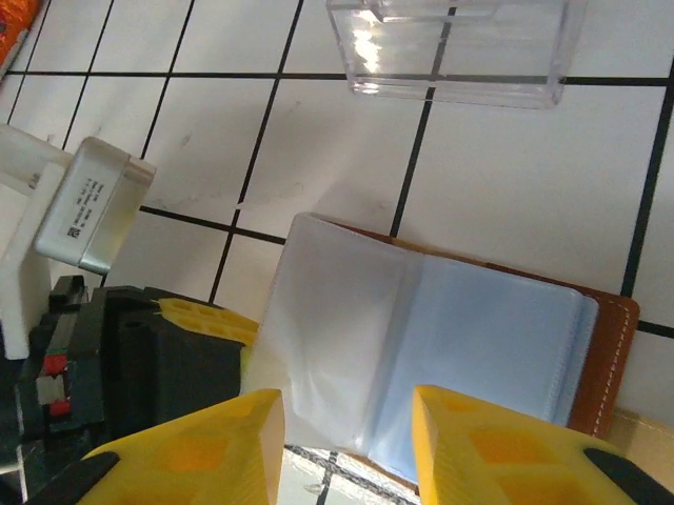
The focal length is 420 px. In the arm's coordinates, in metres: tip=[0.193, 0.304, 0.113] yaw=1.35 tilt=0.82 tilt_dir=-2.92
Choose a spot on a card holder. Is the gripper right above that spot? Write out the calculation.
Card holder: pixel (495, 337)
Where the gripper would land: (443, 386)
Gap right in the image ≈ 0.024 m
Gap up in the image ≈ 0.020 m
Image right, in the arm's axes = (cos(yaw), sin(yaw)) = (cos(1.35), sin(1.35)) = (0.219, 0.976)
Image up, in the arm's axes = (-sin(yaw), cos(yaw)) = (-0.976, 0.219)
Move = gap right × image right + gap up × image up = 0.024 × (0.219, 0.976) + 0.020 × (-0.976, 0.219) = (-0.014, 0.028) m
New position = tip + move = (0.193, 0.304) + (-0.014, 0.028) = (0.179, 0.332) m
Length of the move = √((-0.014)² + 0.028²) = 0.031 m
Lined up (within 0.02 m)? 0.031 ≥ 0.02, so no
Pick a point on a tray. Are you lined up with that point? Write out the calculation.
Tray: pixel (453, 47)
Where the gripper would land: (443, 386)
Gap right in the image ≈ 0.021 m
Gap up in the image ≈ 0.164 m
Image right, in the arm's axes = (cos(yaw), sin(yaw)) = (cos(1.35), sin(1.35)) = (0.219, 0.976)
Image up, in the arm's axes = (-sin(yaw), cos(yaw)) = (-0.976, 0.219)
Move = gap right × image right + gap up × image up = 0.021 × (0.219, 0.976) + 0.164 × (-0.976, 0.219) = (-0.155, 0.056) m
New position = tip + move = (0.193, 0.304) + (-0.155, 0.056) = (0.038, 0.360) m
Length of the move = √((-0.155)² + 0.056²) = 0.165 m
Lined up (within 0.02 m)? 0.165 ≥ 0.02, so no
